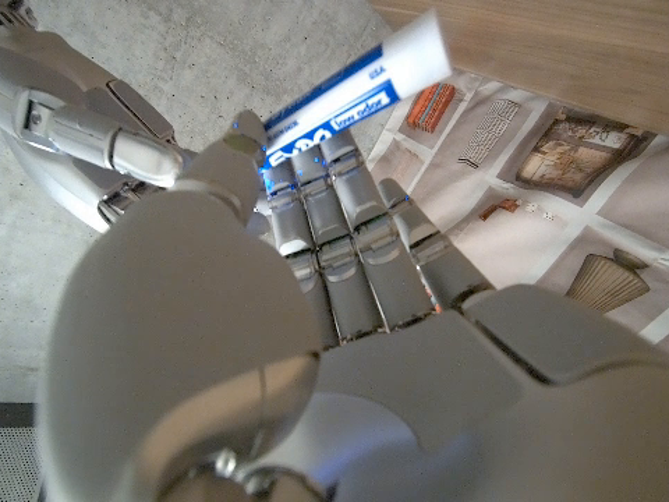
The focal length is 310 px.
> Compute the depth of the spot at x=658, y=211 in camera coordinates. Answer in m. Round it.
0.42 metres
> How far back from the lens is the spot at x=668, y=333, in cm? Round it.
39 centimetres
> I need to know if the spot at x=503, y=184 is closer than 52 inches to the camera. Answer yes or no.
yes
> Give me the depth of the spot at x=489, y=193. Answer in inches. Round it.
24 inches
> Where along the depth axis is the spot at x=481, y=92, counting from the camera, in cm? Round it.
70 centimetres
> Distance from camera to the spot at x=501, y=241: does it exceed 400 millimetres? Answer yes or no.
yes
